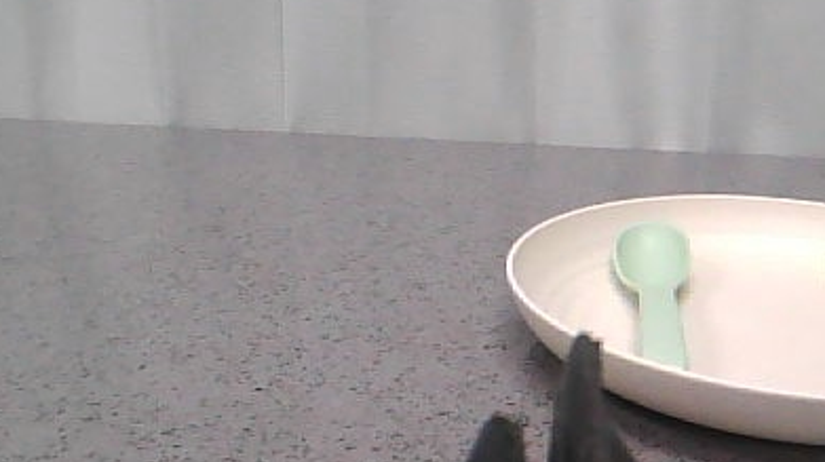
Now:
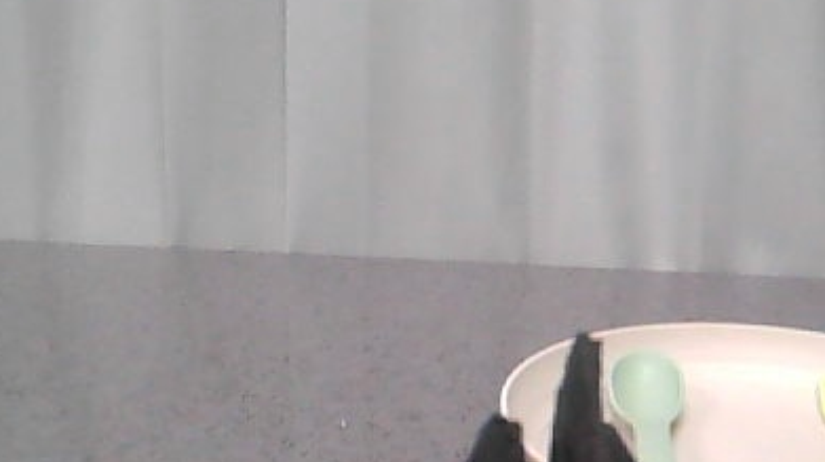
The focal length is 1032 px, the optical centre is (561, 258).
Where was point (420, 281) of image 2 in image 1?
[424, 160]
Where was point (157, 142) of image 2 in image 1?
[150, 17]
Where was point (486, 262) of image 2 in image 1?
[490, 143]
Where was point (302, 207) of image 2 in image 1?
[302, 85]
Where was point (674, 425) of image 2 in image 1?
[679, 290]
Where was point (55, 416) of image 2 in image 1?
[55, 282]
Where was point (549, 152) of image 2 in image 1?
[555, 28]
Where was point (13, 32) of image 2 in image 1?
out of view
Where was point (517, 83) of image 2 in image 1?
out of view
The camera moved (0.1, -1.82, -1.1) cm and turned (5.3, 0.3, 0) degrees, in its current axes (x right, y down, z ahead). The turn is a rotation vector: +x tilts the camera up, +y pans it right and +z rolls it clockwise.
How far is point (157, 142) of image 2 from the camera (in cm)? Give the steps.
In image 1: (150, 17)
Lens distortion: small
With the camera's turn undone = (150, 17) rotated by (-5.3, -0.3, 0) degrees = (151, 115)
Disparity in y = 115 - 142 = -27 px
Pixels from centre = 115 - 258 = -143 px
Depth = (focal length * move down - pixels from centre * move ahead) / disparity = (1032 * (-1.82) - (-143) * (-1.1)) / (-27) = (-1878.24 - 157.3) / (-27) = -2035.54 / (-27) = 75.4 cm
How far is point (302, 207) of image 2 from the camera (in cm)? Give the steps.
In image 1: (302, 85)
Lens distortion: small
With the camera's turn undone = (302, 85) rotated by (-5.3, -0.3, 0) degrees = (299, 182)
Disparity in y = 182 - 207 = -25 px
Pixels from centre = 182 - 258 = -76 px
Depth = (focal length * move down - pixels from centre * move ahead) / disparity = (1032 * (-1.82) - (-76) * (-1.1)) / (-25) = (-1878.24 - 83.6) / (-25) = -1961.84 / (-25) = 78.5 cm
